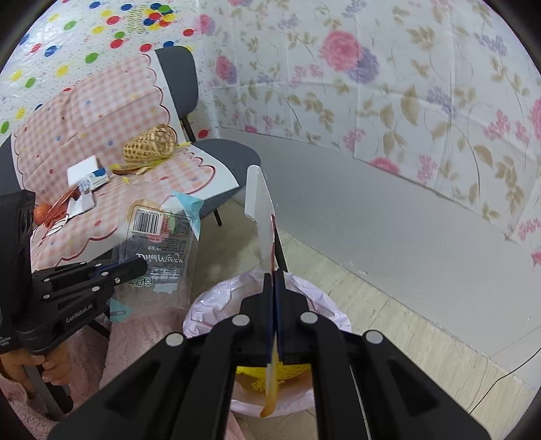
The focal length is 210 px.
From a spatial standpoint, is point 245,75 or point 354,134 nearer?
point 354,134

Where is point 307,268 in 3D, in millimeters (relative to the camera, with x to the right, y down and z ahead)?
(137, 144, 740)

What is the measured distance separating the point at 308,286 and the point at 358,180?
308mm

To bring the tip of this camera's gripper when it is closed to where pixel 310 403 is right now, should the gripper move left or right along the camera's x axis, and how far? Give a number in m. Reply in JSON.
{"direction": "right", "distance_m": 0.058}

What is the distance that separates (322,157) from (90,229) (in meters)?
0.56

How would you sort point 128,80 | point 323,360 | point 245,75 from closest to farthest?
point 323,360, point 128,80, point 245,75

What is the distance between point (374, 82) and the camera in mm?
318

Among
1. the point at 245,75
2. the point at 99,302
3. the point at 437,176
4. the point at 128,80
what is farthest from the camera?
the point at 245,75

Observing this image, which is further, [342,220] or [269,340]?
[342,220]

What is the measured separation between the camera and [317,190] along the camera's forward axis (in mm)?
626

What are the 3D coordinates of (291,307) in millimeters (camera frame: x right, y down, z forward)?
(9, 34, 85)

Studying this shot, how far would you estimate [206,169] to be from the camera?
0.33 metres

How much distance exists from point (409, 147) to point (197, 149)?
0.47m

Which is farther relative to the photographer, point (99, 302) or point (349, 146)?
point (349, 146)

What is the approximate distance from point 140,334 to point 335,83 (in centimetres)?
62.9

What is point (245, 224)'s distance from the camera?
3.131 feet

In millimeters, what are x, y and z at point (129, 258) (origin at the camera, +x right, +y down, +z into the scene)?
(-143, 31, 177)

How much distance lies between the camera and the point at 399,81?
0.28 m

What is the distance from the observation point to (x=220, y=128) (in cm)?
84.6

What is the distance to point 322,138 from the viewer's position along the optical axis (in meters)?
0.51

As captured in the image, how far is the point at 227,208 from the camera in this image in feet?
3.52

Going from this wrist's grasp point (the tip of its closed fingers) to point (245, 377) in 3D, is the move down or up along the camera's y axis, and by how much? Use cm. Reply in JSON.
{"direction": "down", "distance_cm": 28.0}

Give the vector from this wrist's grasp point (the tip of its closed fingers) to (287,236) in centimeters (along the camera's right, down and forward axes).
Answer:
(7.5, -0.4, 74.1)

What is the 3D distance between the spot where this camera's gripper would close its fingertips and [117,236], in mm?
247

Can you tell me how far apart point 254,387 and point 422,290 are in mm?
527

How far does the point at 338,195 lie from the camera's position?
1.887 ft

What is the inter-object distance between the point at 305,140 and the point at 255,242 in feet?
1.51
